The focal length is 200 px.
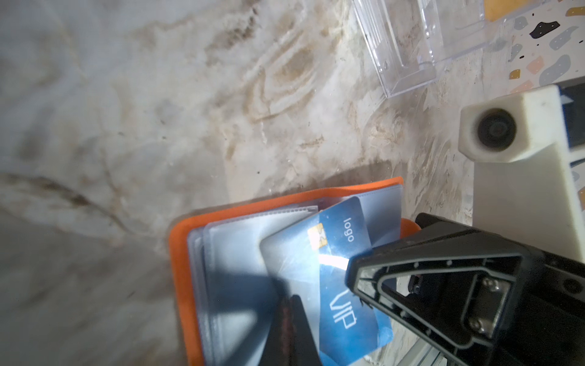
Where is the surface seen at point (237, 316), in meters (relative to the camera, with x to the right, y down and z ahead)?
(-0.022, 0.049, 0.088)

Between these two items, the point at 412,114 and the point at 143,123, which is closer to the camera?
the point at 143,123

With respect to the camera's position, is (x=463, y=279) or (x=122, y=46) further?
(x=463, y=279)

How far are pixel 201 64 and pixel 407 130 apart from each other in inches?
6.89

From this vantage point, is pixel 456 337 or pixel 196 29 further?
pixel 456 337

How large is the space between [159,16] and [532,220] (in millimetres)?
193

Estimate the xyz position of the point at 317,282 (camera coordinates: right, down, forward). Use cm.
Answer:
(1.4, 4.2, 10.1)

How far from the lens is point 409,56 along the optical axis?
17.2cm

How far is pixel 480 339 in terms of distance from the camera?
0.333 ft

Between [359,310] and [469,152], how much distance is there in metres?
0.108

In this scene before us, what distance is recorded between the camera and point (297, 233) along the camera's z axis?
0.095m

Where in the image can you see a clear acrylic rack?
[411, 47]

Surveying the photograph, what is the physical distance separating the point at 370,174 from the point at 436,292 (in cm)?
7.8

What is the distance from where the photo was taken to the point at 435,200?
24.3 cm

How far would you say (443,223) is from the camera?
13.7 centimetres

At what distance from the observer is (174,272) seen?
7.5 centimetres

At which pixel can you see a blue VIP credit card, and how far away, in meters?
(345, 316), 0.108 meters

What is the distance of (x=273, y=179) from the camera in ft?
0.324

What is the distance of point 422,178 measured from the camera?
211 mm
